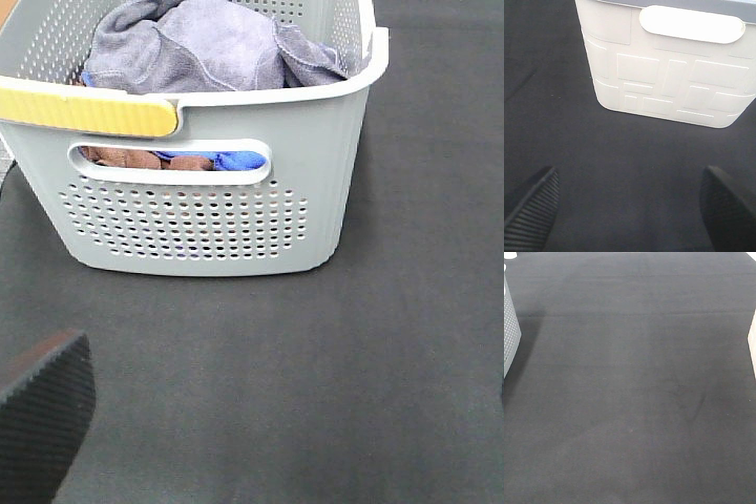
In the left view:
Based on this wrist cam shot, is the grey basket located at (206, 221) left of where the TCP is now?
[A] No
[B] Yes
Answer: B
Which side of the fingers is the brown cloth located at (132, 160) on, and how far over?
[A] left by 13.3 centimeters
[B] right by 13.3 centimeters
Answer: A
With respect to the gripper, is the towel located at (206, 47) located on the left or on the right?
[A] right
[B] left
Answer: B
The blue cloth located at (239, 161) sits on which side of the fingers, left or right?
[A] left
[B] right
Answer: A
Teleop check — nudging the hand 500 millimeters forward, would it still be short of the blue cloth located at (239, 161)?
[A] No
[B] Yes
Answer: A
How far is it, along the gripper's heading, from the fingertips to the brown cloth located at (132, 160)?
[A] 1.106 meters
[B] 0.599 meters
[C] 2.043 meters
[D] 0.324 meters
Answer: D
